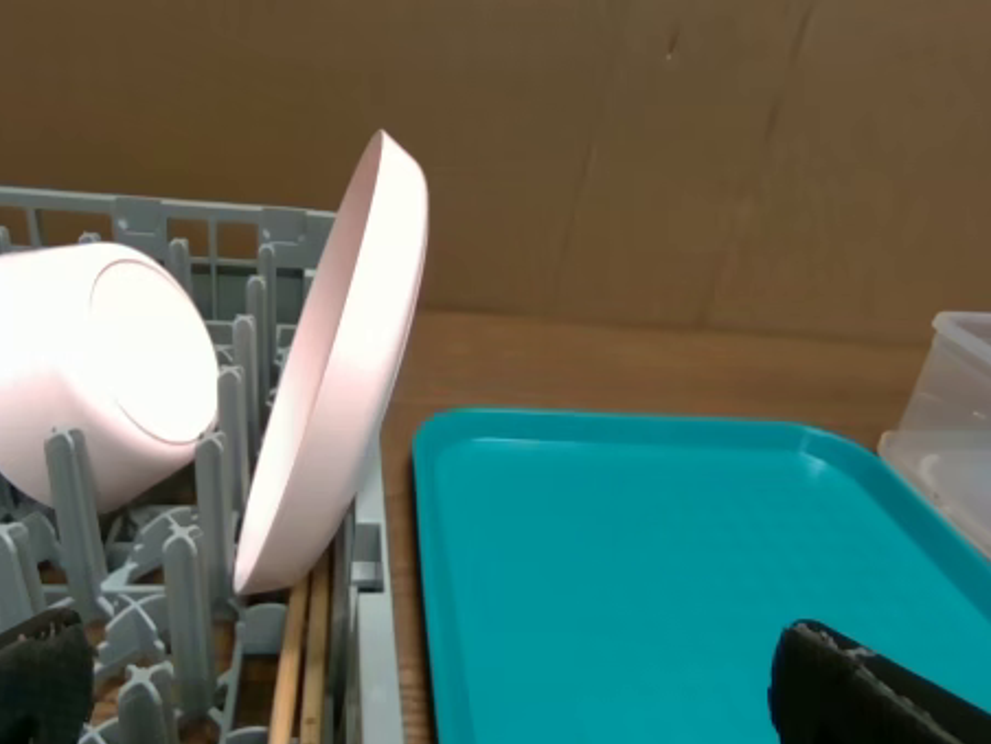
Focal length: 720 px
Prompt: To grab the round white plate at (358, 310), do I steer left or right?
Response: left

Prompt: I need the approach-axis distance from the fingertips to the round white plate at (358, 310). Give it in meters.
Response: 0.120

